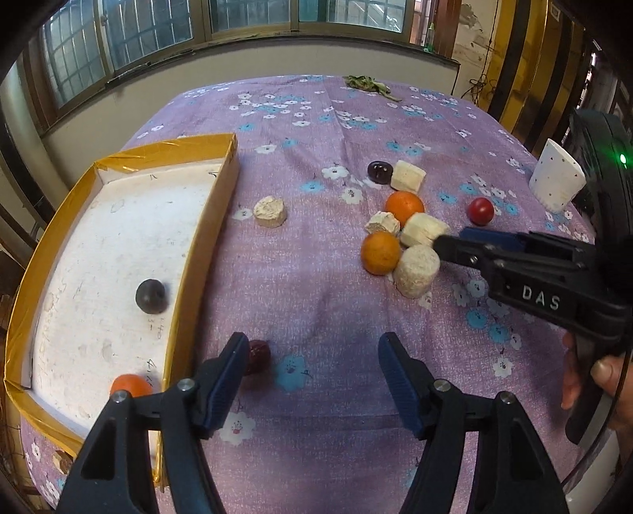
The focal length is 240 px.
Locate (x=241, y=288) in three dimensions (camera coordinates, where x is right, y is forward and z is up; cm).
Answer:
(-5.2, 17.2, -1.1)

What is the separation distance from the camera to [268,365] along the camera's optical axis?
0.14 metres

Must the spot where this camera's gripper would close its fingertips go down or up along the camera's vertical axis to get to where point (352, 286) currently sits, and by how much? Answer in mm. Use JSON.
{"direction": "up", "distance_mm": 25}

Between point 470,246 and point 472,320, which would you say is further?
point 472,320

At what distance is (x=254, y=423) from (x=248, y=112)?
0.44 metres

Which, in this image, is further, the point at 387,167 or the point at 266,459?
the point at 387,167

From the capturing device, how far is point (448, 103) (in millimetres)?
454

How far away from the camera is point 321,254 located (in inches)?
7.47

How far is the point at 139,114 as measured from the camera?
35.10 inches

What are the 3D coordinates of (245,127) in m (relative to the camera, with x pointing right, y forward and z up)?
(-0.101, 0.310, 0.219)

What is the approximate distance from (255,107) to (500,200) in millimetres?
427

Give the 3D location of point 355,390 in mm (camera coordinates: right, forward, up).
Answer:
(27, 136, -73)

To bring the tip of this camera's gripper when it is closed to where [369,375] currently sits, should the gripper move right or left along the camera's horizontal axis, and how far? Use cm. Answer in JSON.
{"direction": "right", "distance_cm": 3.6}

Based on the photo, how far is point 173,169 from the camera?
0.25 metres

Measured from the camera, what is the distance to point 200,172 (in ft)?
0.80

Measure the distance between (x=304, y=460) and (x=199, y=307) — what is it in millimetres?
120

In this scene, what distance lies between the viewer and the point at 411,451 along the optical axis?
0.367ft

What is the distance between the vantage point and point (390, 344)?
0.331 feet

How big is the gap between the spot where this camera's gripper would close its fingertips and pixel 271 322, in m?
0.04

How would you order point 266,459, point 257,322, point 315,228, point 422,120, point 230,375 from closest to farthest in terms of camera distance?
point 230,375, point 266,459, point 257,322, point 315,228, point 422,120

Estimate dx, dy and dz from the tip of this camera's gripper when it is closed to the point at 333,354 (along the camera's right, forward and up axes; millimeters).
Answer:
(13, 19, -18)

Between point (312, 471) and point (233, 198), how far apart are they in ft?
0.78

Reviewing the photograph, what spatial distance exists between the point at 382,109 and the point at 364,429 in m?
0.48

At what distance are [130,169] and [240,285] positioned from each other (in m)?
0.25

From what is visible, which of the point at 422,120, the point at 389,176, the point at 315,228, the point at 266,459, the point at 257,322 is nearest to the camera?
the point at 266,459

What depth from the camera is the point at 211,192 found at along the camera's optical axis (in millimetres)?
170

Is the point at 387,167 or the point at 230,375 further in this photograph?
the point at 387,167
